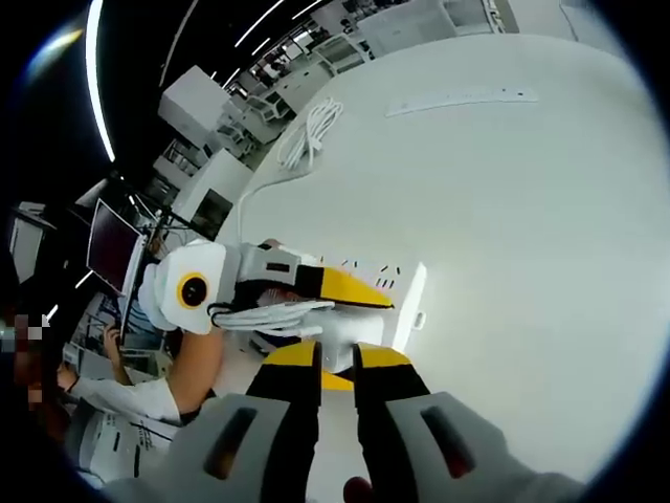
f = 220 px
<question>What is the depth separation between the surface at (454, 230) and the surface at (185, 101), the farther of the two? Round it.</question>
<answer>271 cm</answer>
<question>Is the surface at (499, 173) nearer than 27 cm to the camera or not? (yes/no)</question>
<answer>yes</answer>
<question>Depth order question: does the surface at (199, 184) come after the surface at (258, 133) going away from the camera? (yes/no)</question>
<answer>no</answer>
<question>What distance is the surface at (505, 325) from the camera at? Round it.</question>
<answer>12 cm</answer>
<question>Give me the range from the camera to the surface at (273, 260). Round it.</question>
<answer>16 cm</answer>
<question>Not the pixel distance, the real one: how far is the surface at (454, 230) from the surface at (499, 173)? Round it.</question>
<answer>9 cm</answer>
